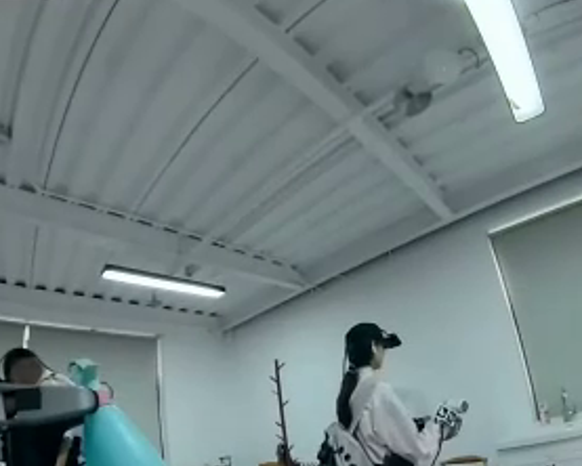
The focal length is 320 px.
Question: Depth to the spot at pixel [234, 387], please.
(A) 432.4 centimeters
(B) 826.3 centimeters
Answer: A

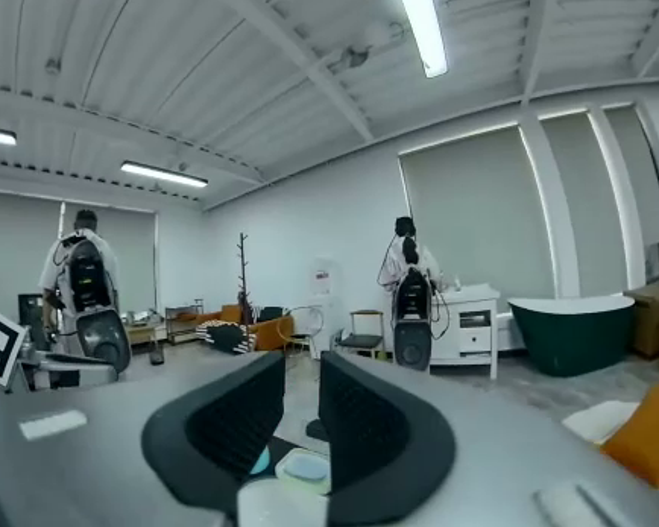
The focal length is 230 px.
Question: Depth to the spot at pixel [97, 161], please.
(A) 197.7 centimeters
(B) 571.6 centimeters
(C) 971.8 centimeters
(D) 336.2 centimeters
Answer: A

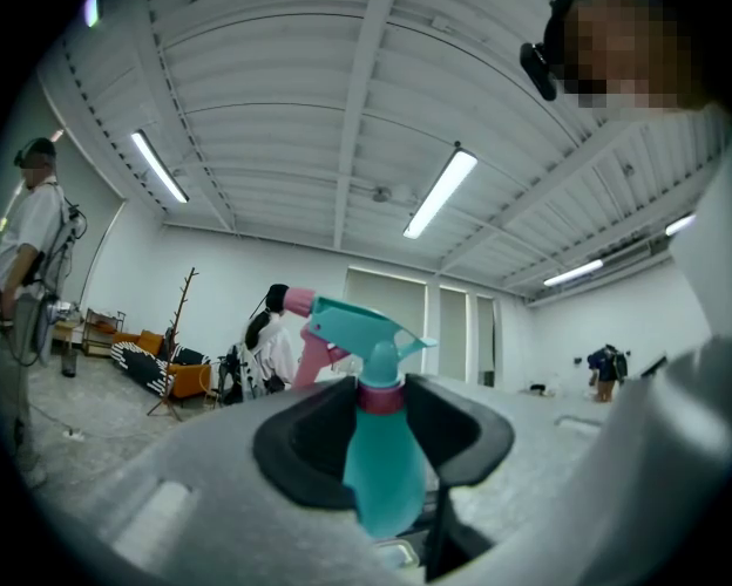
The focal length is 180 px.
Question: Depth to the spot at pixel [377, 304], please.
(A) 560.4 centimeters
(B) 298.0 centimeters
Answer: B

